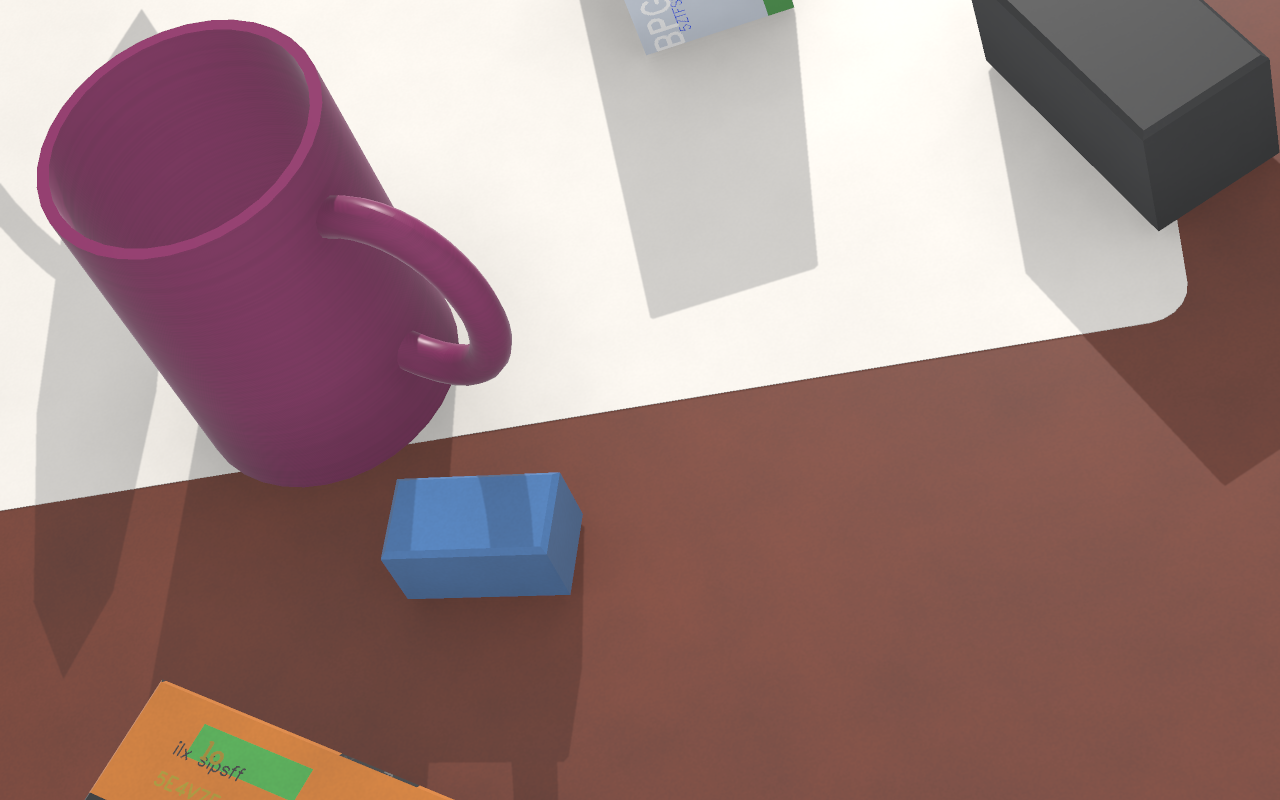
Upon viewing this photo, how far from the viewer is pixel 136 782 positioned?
20.16 inches

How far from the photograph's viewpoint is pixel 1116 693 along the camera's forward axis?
21.63 inches

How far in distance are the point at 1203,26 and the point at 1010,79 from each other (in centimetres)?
6.3

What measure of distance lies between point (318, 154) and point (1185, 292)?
205 mm

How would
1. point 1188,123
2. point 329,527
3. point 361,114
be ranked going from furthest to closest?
point 361,114 > point 329,527 > point 1188,123

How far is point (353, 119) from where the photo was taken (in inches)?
27.86

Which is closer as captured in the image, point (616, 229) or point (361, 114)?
point (616, 229)

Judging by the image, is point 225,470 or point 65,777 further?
point 225,470

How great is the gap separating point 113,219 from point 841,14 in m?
0.200

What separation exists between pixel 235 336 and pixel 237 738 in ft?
0.370

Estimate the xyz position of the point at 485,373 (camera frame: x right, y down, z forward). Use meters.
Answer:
(-0.036, -0.006, 0.603)

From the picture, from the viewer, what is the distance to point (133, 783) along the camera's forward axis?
20.16 inches

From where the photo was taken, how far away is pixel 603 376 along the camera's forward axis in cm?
63.4

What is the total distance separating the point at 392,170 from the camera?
693 millimetres

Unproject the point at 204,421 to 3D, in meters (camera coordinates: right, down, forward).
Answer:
(-0.107, 0.005, 0.629)

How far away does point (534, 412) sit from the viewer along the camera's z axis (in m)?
0.634

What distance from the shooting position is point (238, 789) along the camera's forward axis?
50.5cm
